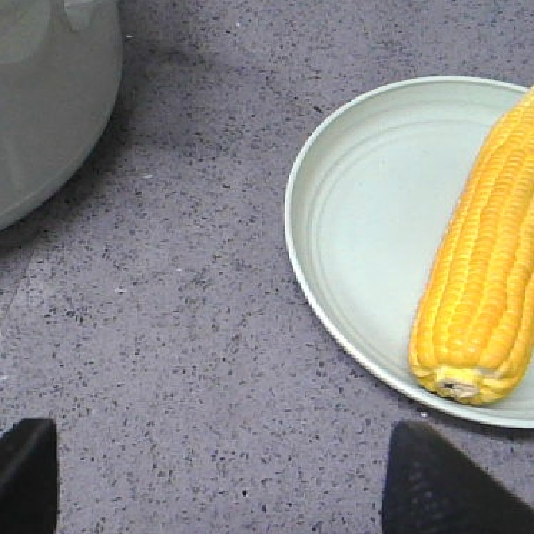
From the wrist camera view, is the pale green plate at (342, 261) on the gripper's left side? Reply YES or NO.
NO
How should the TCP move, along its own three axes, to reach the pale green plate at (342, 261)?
right: 5.9 cm, down: 3.9 cm, forward: 23.0 cm
